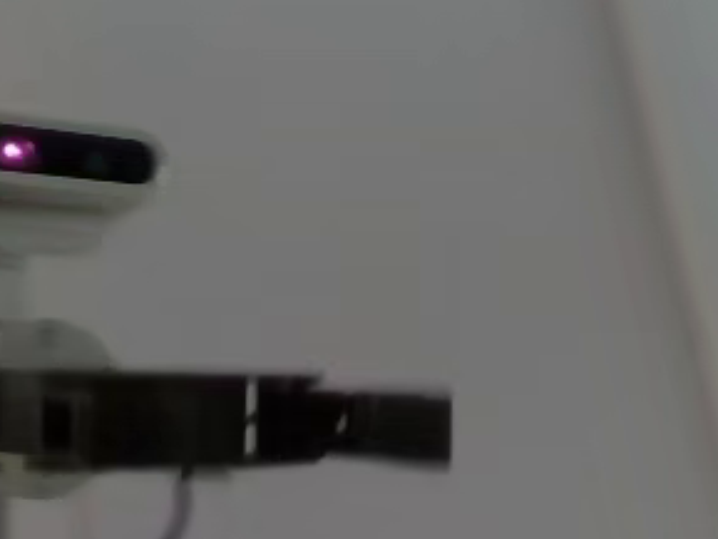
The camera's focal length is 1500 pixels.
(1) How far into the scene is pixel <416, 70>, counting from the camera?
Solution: About 37.9 inches
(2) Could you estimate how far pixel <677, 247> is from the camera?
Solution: About 39.0 inches
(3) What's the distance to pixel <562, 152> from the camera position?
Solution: About 38.9 inches
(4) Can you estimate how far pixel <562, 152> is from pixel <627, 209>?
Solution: About 2.2 inches
